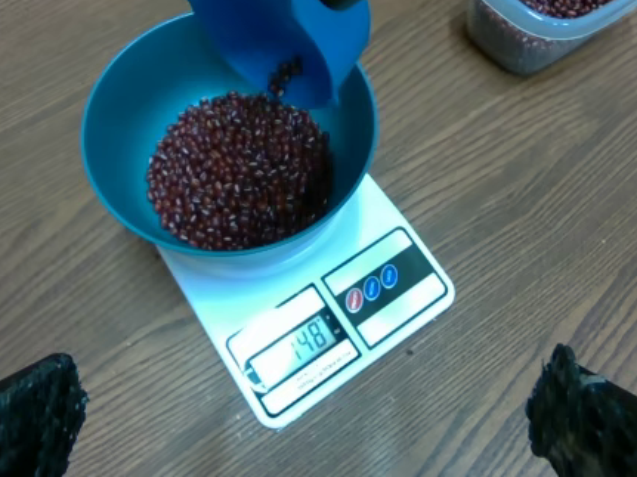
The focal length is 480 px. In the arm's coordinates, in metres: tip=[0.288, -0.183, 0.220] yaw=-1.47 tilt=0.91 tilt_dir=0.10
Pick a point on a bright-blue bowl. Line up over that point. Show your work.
Bright-blue bowl: at (169, 71)
Going straight down, the gripper lands at: (309, 425)
Offset right in the picture ≈ -0.097 m
Offset up in the picture ≈ 0.211 m
Picture right, in the arm's axes = (cos(yaw), sin(yaw)) = (cos(-1.47), sin(-1.47)) = (0.101, -0.995)
Picture up, in the arm's axes = (-sin(yaw), cos(yaw)) = (0.995, 0.101)
Move = offset right × picture right + offset up × picture up = -0.097 × (0.101, -0.995) + 0.211 × (0.995, 0.101) = (0.200, 0.118) m
New position = tip + move = (0.288, -0.183) + (0.200, 0.118) = (0.488, -0.065) m
Length of the move = √(0.200² + 0.118²) = 0.232 m
Already lined up (within 0.02 m)? 0.232 ≥ 0.02, so no
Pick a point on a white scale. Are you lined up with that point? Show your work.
White scale: at (306, 307)
Going straight down, the gripper lands at: (309, 425)
Offset right in the picture ≈ -0.003 m
Offset up in the picture ≈ 0.069 m
Picture right, in the arm's axes = (cos(yaw), sin(yaw)) = (cos(-1.47), sin(-1.47)) = (0.101, -0.995)
Picture up, in the arm's axes = (-sin(yaw), cos(yaw)) = (0.995, 0.101)
Move = offset right × picture right + offset up × picture up = -0.003 × (0.101, -0.995) + 0.069 × (0.995, 0.101) = (0.068, 0.010) m
New position = tip + move = (0.288, -0.183) + (0.068, 0.010) = (0.356, -0.173) m
Length of the move = √(0.068² + 0.010²) = 0.069 m
Lined up (within 0.02 m)? 0.069 ≥ 0.02, so no
